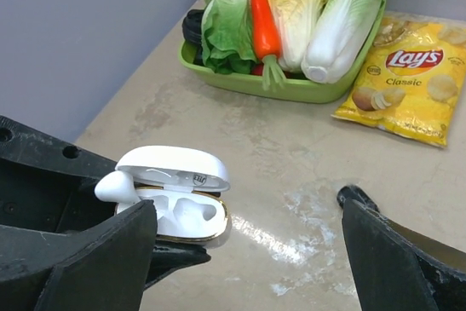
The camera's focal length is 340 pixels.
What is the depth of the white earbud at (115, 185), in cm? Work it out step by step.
Actual span: about 1.6 cm
Opposite edges: (97, 184), (135, 188)
Span in the image = sqrt((135 - 97)^2 + (188 - 184)^2) = 38 px
Distance = focal length * actual span / span in the image = 340 * 1.6 / 38 = 14.3 cm
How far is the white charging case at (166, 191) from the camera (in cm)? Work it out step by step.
Actual span: about 5.5 cm
Opposite edges: (100, 180), (223, 202)
Span in the image = sqrt((223 - 100)^2 + (202 - 180)^2) = 125 px
Distance = focal length * actual span / span in the image = 340 * 5.5 / 125 = 15.0 cm
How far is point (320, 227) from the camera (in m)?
0.483
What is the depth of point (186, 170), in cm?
14.7
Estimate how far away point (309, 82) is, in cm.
51.4
